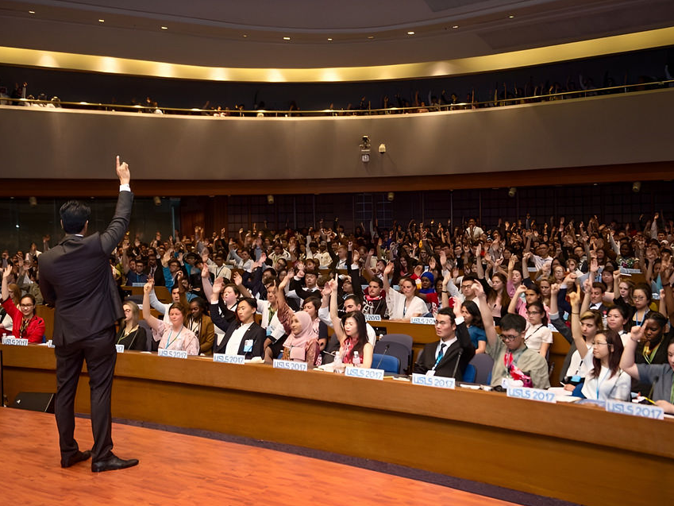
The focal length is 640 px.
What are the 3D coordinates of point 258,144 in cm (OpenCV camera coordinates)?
(-189, -261, 1537)

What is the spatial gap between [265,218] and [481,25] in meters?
7.39

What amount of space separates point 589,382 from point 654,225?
901 cm

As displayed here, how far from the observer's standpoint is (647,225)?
14.1 m

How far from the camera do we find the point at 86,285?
2710 millimetres

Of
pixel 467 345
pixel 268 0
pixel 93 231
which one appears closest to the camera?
pixel 467 345

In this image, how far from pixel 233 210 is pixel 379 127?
15.2 feet

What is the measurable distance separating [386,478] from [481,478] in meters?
0.94

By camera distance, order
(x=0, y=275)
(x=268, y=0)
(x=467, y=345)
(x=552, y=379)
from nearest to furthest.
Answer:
(x=467, y=345) < (x=552, y=379) < (x=0, y=275) < (x=268, y=0)

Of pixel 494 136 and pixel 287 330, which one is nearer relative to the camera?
pixel 287 330

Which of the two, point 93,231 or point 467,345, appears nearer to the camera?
point 467,345

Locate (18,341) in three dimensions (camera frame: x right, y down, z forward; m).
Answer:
(-2.67, 0.74, 5.32)

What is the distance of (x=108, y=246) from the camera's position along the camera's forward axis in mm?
2714

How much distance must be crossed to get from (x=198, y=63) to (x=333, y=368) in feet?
41.3

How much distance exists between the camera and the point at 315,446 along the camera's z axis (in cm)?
416

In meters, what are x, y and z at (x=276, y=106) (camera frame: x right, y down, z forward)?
(-1.58, -3.81, 16.71)

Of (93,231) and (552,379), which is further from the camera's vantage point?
(93,231)

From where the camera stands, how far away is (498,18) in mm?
12921

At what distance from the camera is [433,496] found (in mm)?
2597

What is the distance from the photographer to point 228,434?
455 centimetres

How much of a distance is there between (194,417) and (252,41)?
11595 millimetres

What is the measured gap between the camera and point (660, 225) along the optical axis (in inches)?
571

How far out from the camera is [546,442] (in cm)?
327
